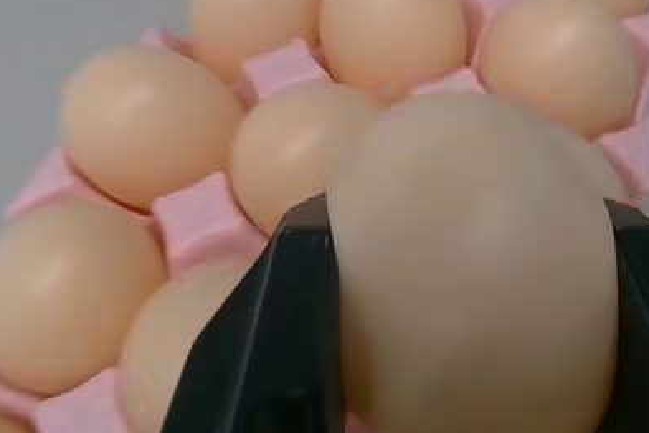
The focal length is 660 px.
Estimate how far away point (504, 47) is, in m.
0.15
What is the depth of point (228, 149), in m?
0.16
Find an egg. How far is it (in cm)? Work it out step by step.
Pixel: (63, 280)
Opposite edges: (5, 379), (109, 205)
Size in pixels = √((109 − 5)² + (379 − 205)²) = 203 px
True size ≈ 3.9 cm
Distance = focal length × true size / size in pixels = 660 × 3.9 / 203 = 12.7 cm
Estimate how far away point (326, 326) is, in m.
0.07
